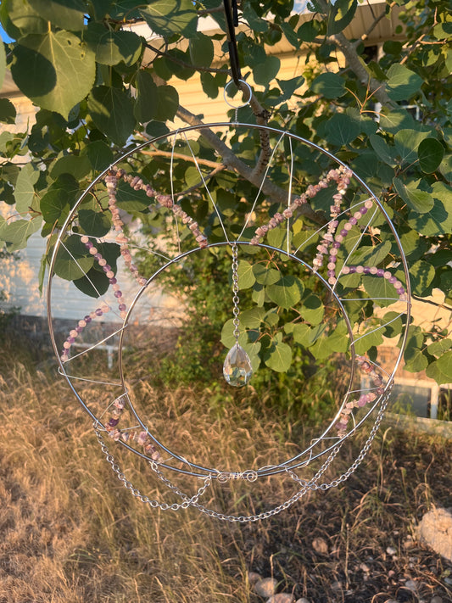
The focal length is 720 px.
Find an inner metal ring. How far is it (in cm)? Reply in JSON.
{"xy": [263, 470], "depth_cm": 64.7}
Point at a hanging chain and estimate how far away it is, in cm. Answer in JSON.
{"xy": [257, 516], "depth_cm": 57.6}
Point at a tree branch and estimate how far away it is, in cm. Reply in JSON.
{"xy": [242, 166], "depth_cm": 73.7}
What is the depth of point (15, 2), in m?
0.430
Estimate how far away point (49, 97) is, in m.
0.469
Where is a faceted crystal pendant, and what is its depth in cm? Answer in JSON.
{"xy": [237, 366], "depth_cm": 58.3}
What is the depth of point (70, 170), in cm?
59.5
